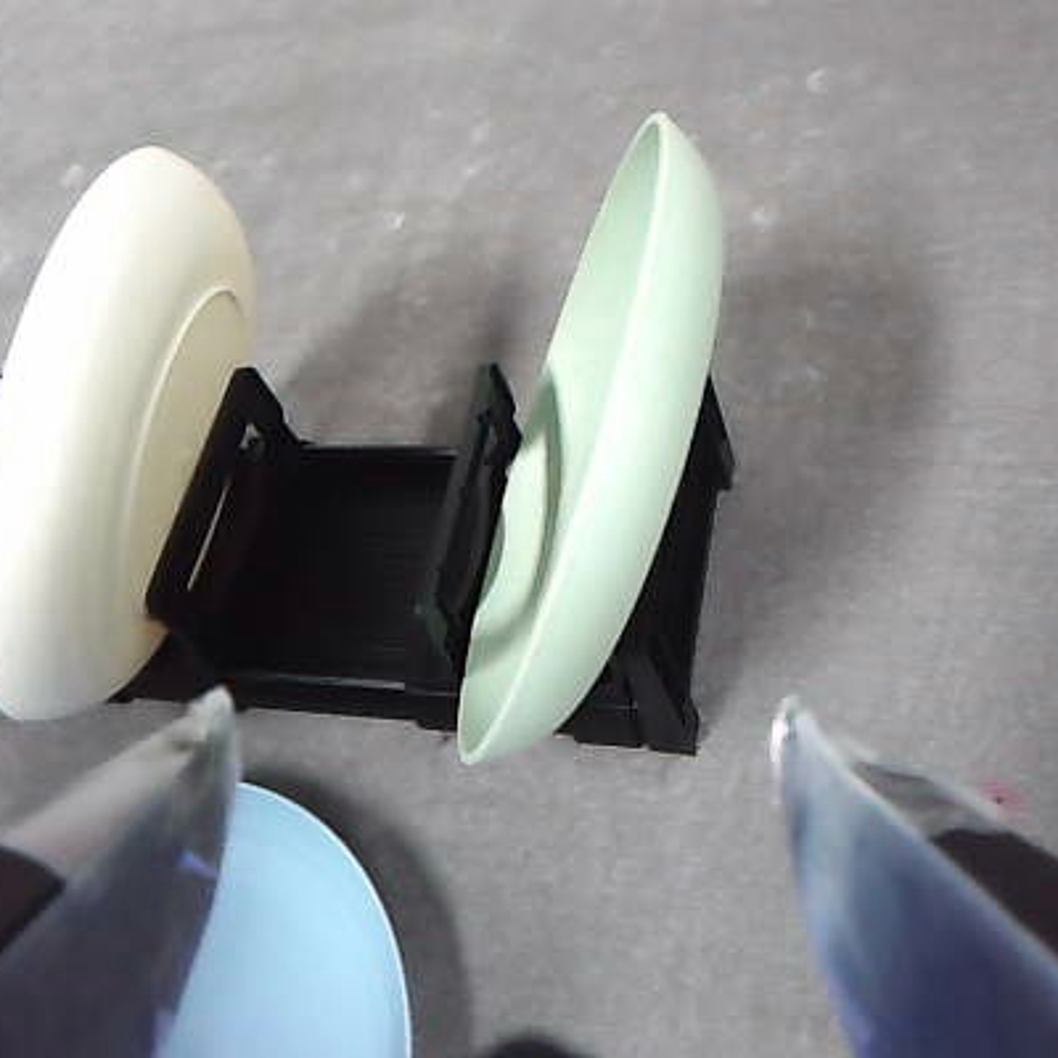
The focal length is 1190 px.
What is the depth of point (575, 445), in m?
0.443
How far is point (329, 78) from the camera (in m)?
0.671
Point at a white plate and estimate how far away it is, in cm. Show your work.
Position in the image: (133, 334)
Edge pixels: (17, 718), (187, 161)
Span in pixels = √((187 − 17)² + (718 − 161)²) = 582 px
Real span ≈ 18.2 cm
Distance = focal length × real span ÷ span in pixels = 1190 × 18.2 ÷ 582 = 37.2 cm
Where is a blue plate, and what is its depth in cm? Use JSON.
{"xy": [292, 1035], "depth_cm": 38.6}
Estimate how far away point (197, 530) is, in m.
0.428
